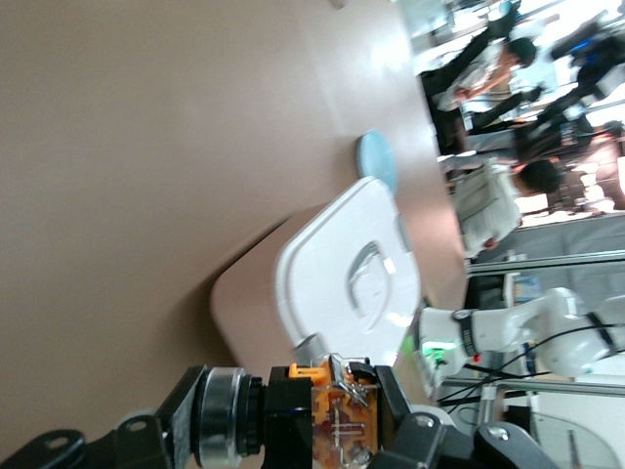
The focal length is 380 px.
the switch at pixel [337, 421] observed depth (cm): 13.5
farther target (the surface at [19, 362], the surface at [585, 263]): surface at [585, 263]
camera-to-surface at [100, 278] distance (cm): 37.6
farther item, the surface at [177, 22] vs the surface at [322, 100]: surface at [322, 100]
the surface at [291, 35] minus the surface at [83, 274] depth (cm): 37.2
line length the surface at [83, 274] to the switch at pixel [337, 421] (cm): 32.8
